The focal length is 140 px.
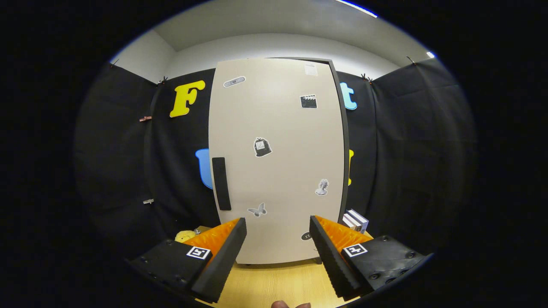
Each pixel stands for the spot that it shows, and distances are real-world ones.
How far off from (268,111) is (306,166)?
0.15 m

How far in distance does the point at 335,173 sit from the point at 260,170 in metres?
0.16

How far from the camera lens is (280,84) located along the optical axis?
0.852 feet

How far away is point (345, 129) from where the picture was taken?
0.928 ft

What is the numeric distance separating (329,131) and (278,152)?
0.12m

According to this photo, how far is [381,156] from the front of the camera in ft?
2.68

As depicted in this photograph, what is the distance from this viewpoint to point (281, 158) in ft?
0.90

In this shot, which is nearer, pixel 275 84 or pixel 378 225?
pixel 275 84

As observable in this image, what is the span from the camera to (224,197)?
0.853 feet

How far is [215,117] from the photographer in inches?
9.76

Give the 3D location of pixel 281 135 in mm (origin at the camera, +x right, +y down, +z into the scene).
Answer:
(9, -54, 271)

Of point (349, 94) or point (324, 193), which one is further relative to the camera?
point (349, 94)

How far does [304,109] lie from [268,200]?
9.01 inches

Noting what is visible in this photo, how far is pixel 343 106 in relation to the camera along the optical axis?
28.0 centimetres

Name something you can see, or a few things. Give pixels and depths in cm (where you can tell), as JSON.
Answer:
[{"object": "dark vertical handle", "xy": [221, 183], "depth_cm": 25.7}, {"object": "wooden table", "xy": [278, 284]}, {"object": "shoe cabinet", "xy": [276, 158], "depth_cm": 27.3}]

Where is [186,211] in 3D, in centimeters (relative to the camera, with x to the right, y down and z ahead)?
(-59.1, 39.0, 71.9)

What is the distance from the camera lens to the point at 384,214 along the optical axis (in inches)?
28.54
